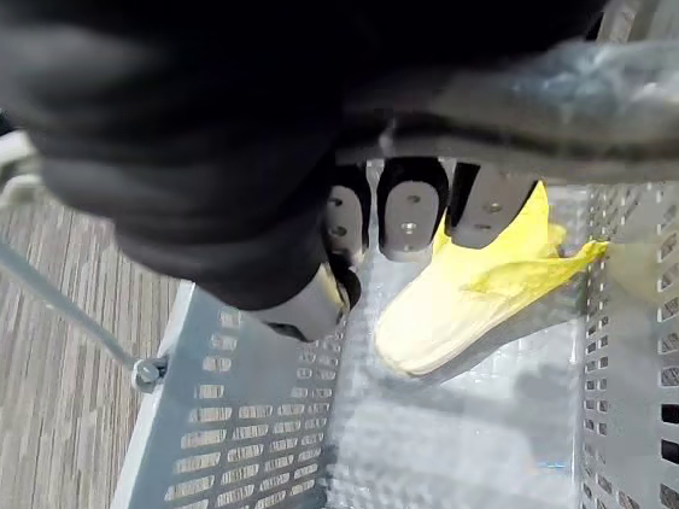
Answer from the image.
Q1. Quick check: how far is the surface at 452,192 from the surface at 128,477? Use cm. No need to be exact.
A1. 20 centimetres

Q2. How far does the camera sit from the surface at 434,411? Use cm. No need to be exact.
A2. 31 centimetres

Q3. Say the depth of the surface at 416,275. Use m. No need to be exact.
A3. 0.34 metres

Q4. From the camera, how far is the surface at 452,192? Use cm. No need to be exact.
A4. 10 centimetres

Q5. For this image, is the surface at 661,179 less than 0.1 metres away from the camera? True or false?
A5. True

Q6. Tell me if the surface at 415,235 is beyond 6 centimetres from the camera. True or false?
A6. True

